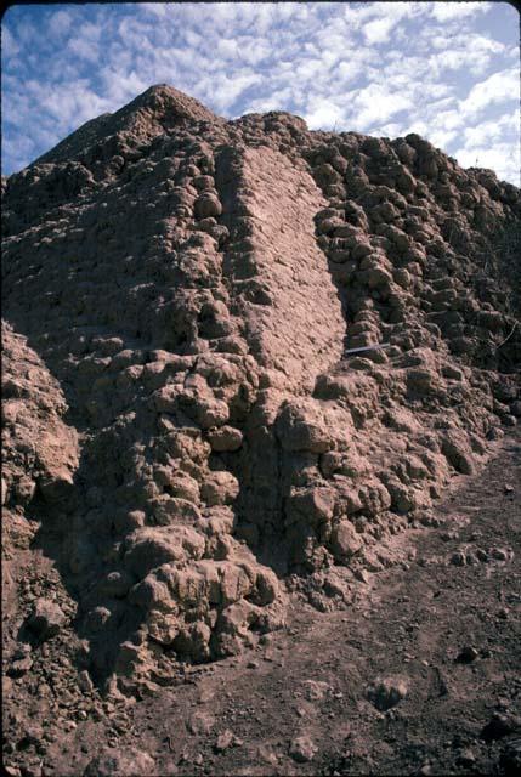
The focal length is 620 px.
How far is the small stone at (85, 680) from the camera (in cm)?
326.1
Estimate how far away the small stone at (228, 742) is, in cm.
311.1
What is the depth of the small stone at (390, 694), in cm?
333.4
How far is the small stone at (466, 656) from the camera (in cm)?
352.7
